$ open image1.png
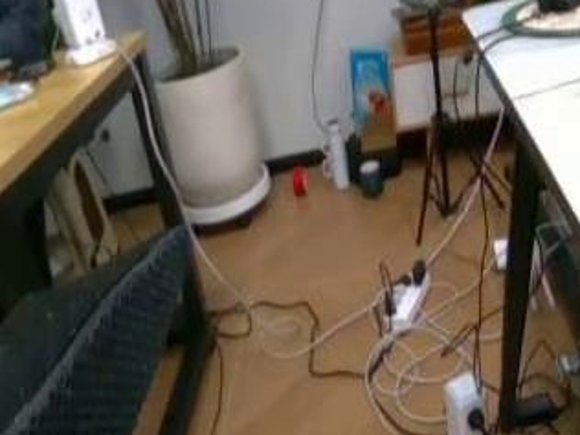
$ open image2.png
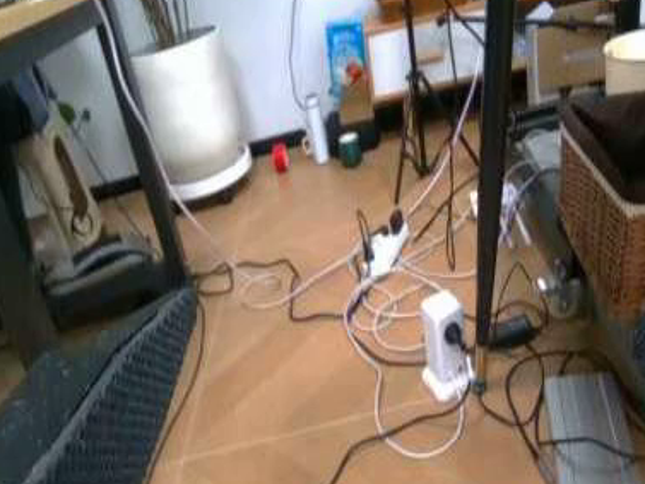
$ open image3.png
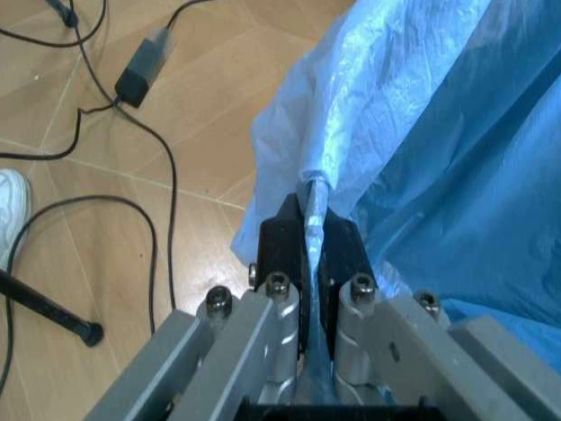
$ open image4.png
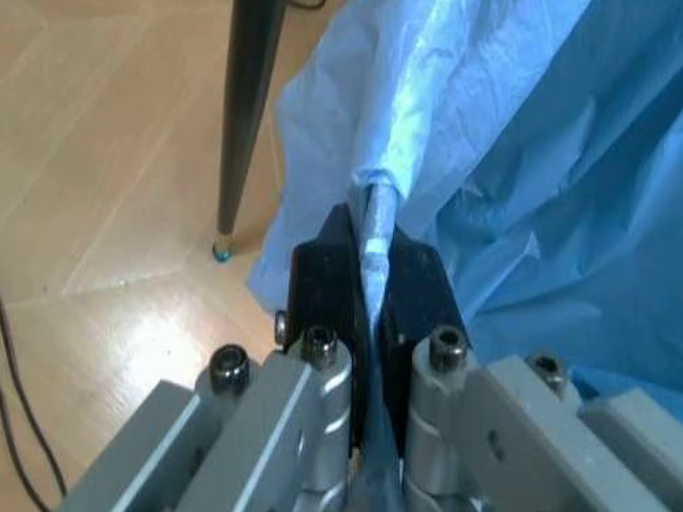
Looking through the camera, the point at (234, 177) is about 0.6 m away.
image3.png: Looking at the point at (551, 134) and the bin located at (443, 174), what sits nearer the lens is the point at (551, 134).
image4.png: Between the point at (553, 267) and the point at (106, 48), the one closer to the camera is the point at (553, 267).
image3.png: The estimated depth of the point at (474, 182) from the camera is 0.2 m.
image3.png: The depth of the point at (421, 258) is 0.3 m.
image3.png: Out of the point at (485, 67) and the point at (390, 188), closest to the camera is the point at (485, 67).
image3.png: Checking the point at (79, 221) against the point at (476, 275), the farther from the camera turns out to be the point at (79, 221).
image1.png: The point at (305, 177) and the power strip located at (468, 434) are 1.5 m apart.
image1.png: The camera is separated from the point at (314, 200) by 2.5 m.
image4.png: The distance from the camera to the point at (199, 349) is 0.8 m.
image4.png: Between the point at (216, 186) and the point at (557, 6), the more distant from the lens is the point at (216, 186).
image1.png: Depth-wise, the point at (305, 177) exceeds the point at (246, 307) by 0.6 m.
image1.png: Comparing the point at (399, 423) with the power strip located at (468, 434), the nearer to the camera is the power strip located at (468, 434).
